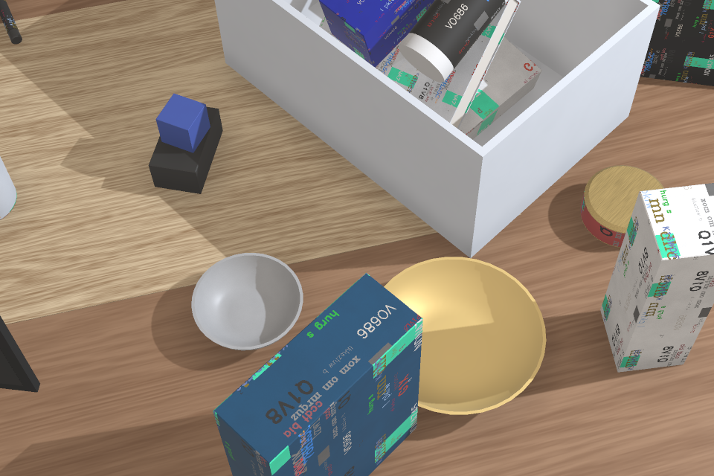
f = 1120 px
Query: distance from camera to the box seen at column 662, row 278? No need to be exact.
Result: 92cm
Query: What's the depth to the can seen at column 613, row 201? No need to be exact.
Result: 113cm
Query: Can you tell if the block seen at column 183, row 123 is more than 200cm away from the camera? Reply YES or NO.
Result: NO
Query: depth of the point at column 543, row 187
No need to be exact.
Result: 117cm
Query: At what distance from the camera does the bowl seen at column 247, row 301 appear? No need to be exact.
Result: 111cm
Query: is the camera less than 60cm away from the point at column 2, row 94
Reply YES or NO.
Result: NO
